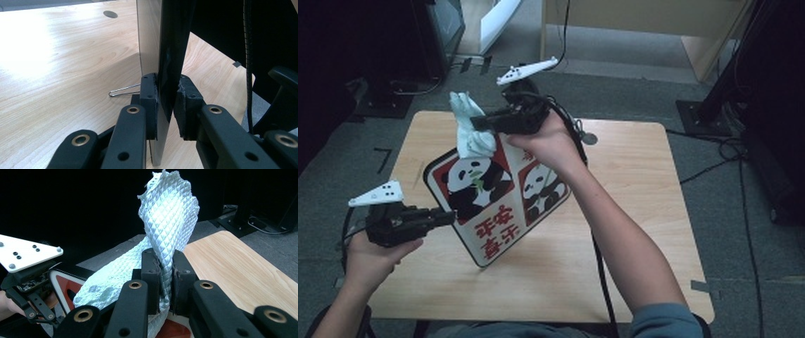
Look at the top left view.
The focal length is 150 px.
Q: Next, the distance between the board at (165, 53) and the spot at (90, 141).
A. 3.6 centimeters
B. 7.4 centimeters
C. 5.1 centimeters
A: C.
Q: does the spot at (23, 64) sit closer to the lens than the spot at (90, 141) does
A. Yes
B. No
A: B.
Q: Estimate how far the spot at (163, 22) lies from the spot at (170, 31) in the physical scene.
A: 0.5 centimeters
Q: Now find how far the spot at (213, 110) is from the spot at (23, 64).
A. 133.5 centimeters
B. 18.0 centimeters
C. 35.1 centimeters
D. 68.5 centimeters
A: C.
